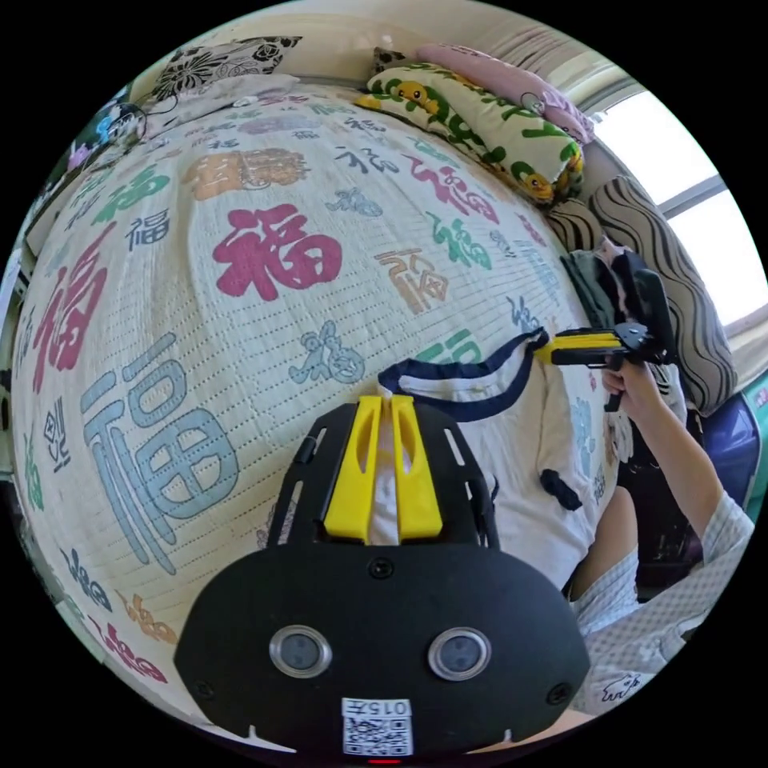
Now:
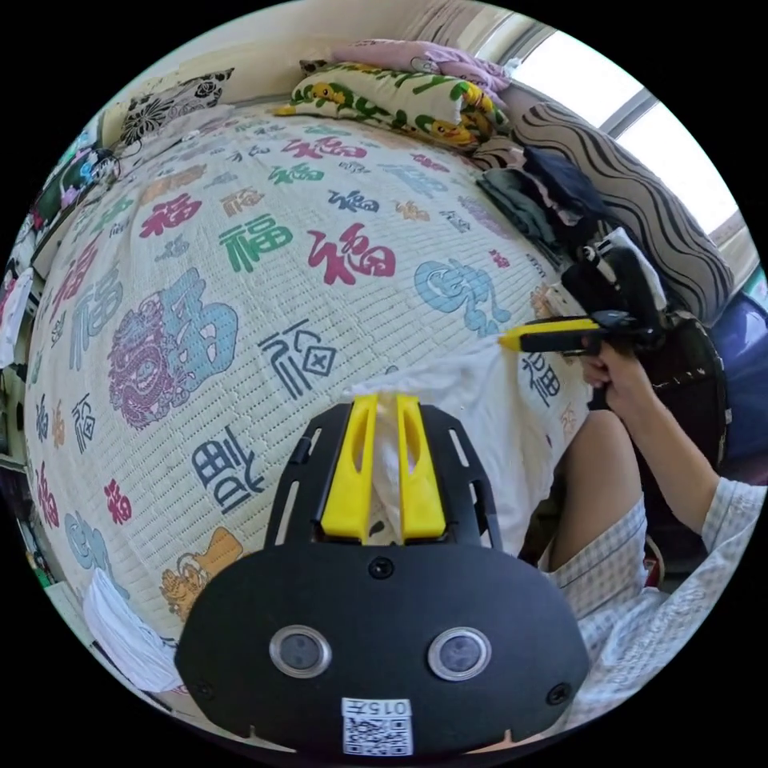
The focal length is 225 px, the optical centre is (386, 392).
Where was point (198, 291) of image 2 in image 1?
hidden
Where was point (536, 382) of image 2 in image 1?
[596, 492]
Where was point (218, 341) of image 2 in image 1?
hidden
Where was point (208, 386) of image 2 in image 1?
hidden
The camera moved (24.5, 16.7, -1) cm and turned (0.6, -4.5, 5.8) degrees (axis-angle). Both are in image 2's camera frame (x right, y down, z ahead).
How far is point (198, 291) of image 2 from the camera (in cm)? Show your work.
In image 1: hidden, so can't triangulate
Estimated depth ~ 17.3 cm
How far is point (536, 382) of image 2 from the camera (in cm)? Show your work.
In image 1: (596, 492)
Lens distortion: too large to triangulate
Estimated depth ~ 26.9 cm
